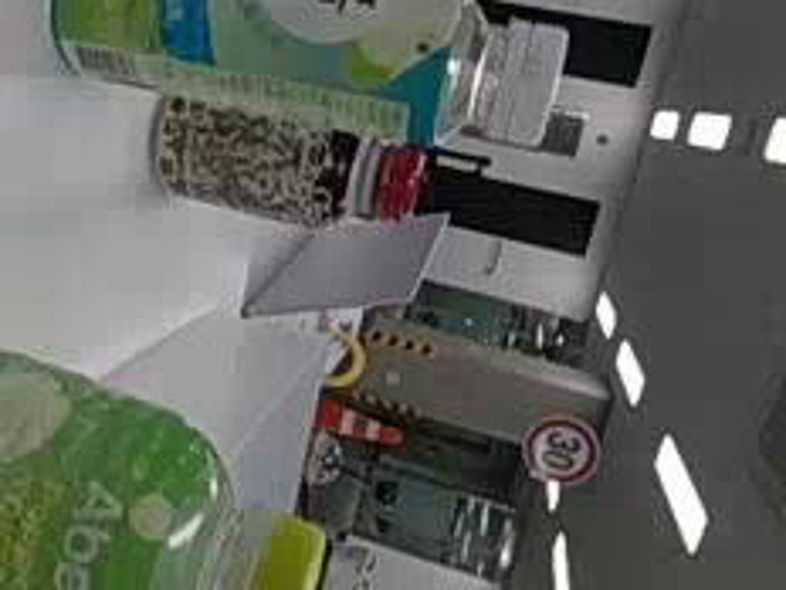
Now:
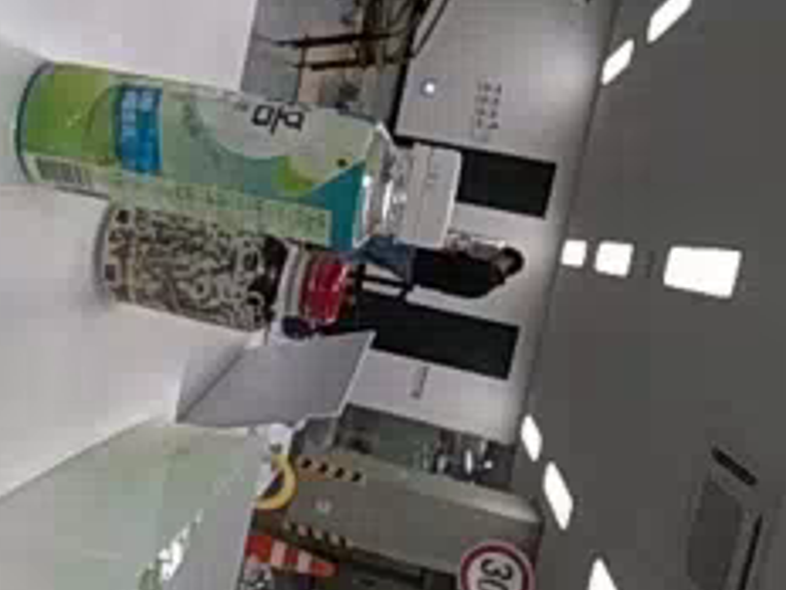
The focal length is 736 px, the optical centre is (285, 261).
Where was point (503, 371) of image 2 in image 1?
[580, 248]
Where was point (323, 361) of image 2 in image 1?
[395, 247]
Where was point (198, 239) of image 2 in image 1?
[259, 129]
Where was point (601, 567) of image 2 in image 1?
[669, 444]
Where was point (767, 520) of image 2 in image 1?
out of view
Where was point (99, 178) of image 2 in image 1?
[146, 68]
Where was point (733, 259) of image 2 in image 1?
out of view
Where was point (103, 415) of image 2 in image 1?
[166, 312]
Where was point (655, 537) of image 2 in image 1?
[729, 417]
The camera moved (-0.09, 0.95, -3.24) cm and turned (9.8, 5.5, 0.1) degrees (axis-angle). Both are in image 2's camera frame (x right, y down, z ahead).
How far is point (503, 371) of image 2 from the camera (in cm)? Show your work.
Match in image 1: (580, 248)
Lens distortion: small
With the camera's turn undone = (580, 248) rotated by (-9.8, -5.5, -0.1) degrees = (504, 373)
Shift in y = 373 - 371 = 2 px, too small to triangulate
Depth ~ 832.4 cm
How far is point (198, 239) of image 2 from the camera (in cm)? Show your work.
Match in image 1: (259, 129)
Lens distortion: small
With the camera's turn undone = (259, 129) rotated by (-9.8, -5.5, -0.1) degrees = (188, 256)
Shift in y = 256 - 239 = 17 px
Pixels from centre = 256 - 261 = -5 px
Depth = (focal length * move down - pixels from centre * move ahead) / shift = (736 * 0.95 - (-5) * (-3.24)) / 17 = (699.2 - 16.2) / 17 = 683 / 17 = 40.2 cm
